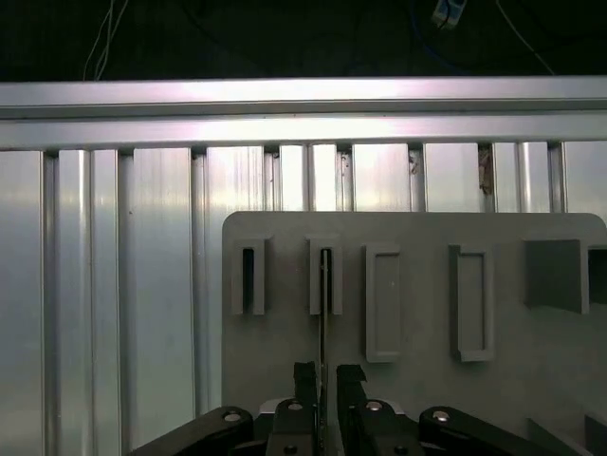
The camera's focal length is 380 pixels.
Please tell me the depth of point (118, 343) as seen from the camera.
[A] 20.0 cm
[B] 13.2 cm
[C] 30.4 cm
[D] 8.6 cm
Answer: [A] 20.0 cm
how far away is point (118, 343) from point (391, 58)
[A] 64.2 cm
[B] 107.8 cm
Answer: [B] 107.8 cm
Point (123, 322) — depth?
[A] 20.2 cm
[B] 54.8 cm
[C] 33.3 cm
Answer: [A] 20.2 cm
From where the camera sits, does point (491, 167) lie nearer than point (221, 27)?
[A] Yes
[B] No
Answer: [A] Yes
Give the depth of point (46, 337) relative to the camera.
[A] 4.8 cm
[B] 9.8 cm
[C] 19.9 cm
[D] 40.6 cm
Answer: [C] 19.9 cm
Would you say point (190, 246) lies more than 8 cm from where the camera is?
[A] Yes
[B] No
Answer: [A] Yes
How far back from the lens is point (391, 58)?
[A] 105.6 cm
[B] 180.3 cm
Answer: [A] 105.6 cm
